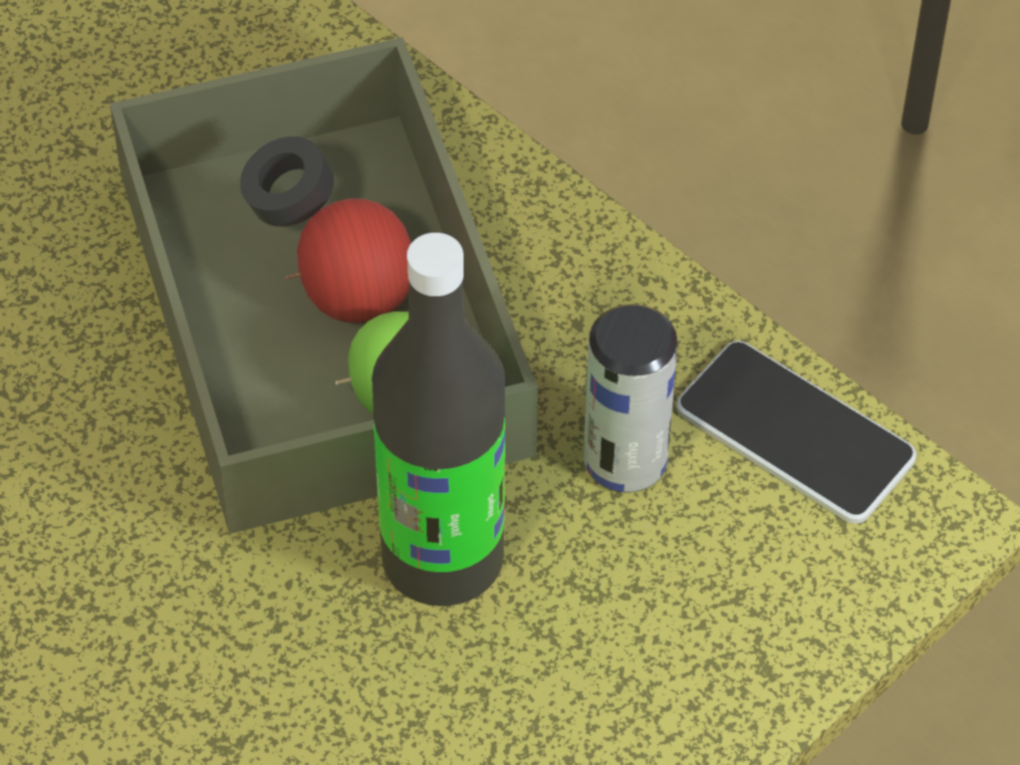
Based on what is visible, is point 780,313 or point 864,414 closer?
point 864,414

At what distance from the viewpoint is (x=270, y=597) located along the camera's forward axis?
187.1cm

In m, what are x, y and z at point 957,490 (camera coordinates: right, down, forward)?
(0.281, 0.068, 1.918)

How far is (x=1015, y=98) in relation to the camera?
3094mm

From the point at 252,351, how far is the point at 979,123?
129.4 centimetres

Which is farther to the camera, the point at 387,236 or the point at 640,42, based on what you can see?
the point at 640,42

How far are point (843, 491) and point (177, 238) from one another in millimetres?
475

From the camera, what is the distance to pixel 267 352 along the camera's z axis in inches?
77.74

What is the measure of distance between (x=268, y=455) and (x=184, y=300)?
197 millimetres

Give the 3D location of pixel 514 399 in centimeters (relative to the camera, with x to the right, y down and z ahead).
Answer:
(0.3, 1.1, 187.4)

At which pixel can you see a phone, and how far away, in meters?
[796, 431], 1.934 meters

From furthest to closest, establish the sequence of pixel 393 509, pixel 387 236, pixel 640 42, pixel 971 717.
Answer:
pixel 640 42, pixel 971 717, pixel 387 236, pixel 393 509

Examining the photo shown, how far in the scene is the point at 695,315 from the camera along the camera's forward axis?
1.997 m

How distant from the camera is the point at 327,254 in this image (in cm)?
193.1

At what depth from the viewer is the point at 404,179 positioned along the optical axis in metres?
2.059

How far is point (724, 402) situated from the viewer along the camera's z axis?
1.947 metres

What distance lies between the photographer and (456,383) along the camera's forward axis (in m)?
1.702

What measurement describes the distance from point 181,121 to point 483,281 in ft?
0.820
